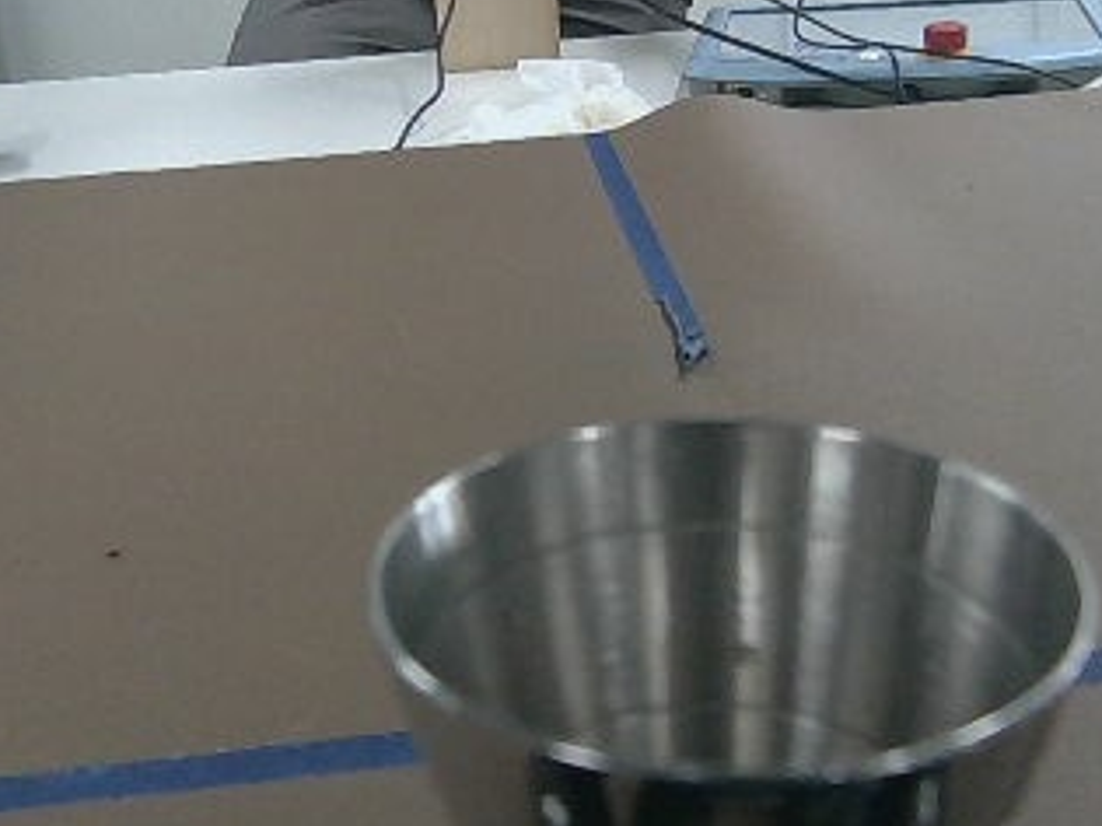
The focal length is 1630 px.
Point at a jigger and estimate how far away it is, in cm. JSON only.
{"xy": [757, 820], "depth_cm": 15.9}
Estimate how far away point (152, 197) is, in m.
0.626
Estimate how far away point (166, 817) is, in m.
0.276
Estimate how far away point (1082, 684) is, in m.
0.295
